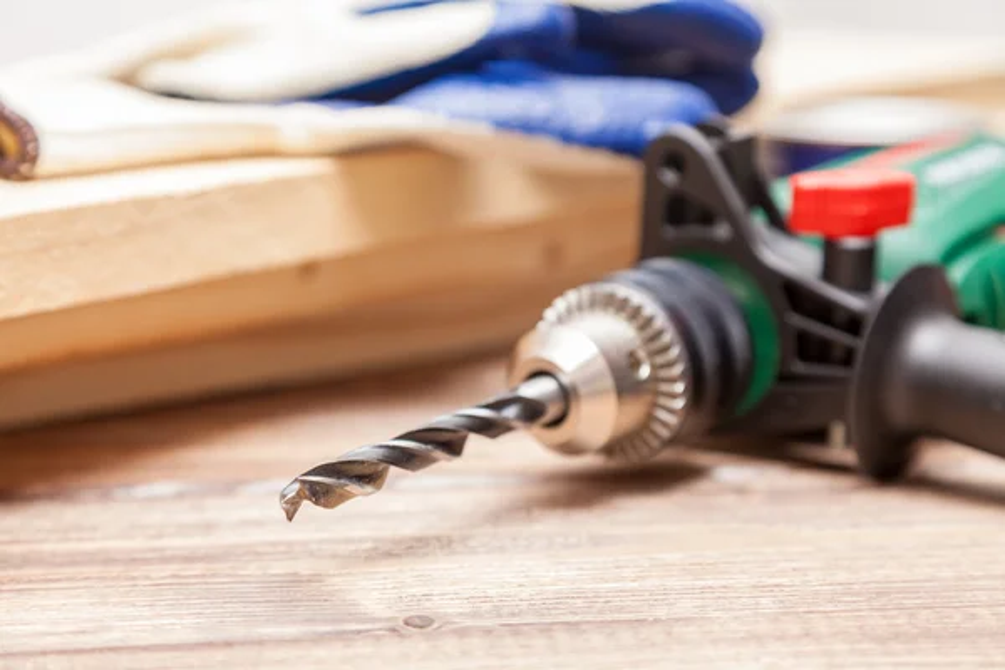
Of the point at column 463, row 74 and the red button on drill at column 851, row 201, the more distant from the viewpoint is the point at column 463, row 74.
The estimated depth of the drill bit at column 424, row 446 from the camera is 0.424 meters.
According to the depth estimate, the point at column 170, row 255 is 0.472 meters from the camera.
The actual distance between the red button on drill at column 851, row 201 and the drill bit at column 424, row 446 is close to 0.118 meters.
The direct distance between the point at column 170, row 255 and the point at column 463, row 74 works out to 0.107 meters.
